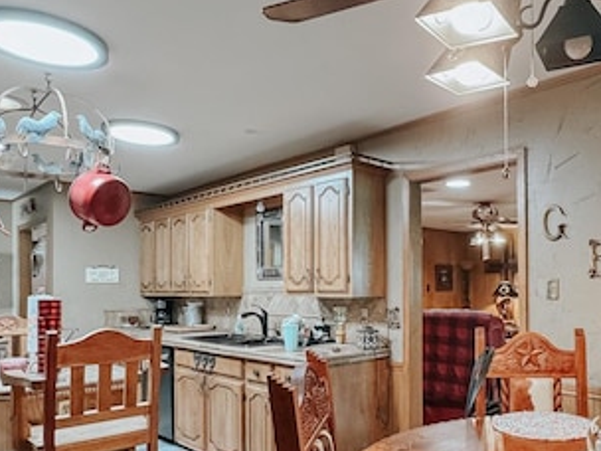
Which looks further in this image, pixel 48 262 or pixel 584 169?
pixel 48 262

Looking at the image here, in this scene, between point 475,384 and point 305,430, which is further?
point 475,384

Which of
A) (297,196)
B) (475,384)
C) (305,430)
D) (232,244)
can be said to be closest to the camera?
(305,430)

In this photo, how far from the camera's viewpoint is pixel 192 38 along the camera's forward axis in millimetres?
2563

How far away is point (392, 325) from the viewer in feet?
11.4

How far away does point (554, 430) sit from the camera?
1578mm

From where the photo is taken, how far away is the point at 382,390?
134 inches

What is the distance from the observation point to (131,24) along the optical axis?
248cm

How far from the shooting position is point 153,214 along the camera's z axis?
5885 millimetres

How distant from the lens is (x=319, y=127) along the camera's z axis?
12.2 ft

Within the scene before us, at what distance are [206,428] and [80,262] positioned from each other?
239cm

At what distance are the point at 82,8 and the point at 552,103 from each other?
2.15 metres

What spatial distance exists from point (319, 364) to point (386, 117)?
2.28 meters

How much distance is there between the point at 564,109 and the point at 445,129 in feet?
2.62

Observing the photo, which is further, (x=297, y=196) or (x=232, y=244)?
(x=232, y=244)

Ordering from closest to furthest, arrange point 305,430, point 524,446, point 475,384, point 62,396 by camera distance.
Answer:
1. point 305,430
2. point 524,446
3. point 475,384
4. point 62,396

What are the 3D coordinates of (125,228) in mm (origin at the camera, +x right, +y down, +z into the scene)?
(-1707, 76, 6048)

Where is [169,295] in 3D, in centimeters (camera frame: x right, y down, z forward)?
(-125, 75, 577)

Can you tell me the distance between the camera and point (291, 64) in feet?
9.00

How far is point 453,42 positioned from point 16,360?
2.42 metres

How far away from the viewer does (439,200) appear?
21.1 feet

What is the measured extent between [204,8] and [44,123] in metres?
0.91

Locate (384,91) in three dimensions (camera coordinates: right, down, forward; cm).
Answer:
(50, -73, 301)
